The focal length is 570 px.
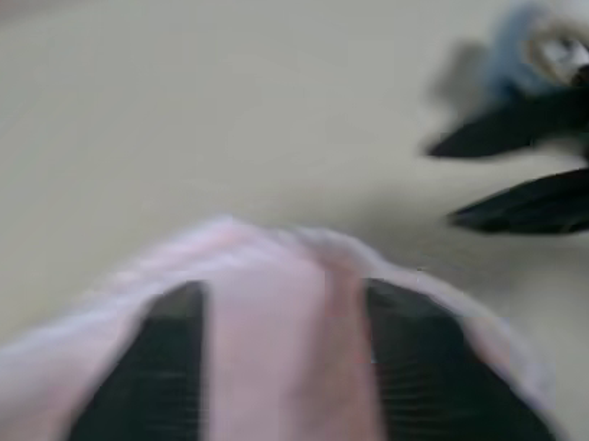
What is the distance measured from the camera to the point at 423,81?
442mm

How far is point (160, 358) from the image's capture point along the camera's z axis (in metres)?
0.07

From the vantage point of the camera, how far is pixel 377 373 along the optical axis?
0.288 ft

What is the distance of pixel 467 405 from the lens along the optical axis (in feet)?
0.23

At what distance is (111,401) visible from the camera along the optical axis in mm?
67
